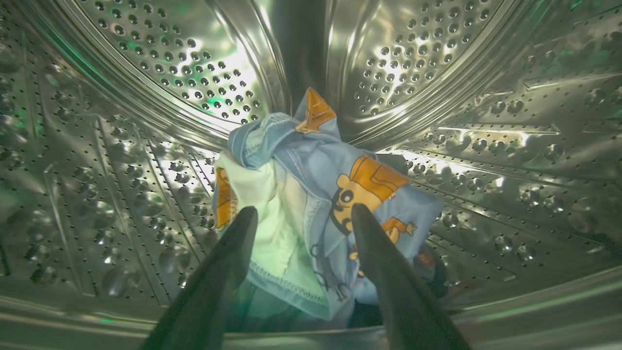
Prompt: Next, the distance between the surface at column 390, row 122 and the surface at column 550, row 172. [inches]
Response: 6.7

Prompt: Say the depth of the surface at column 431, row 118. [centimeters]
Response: 28.9

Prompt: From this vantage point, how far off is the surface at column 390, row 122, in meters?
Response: 0.314

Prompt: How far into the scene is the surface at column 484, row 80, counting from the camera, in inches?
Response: 9.8

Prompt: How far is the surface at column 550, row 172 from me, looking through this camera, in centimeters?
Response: 18.2

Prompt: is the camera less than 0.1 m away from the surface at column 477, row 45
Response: no

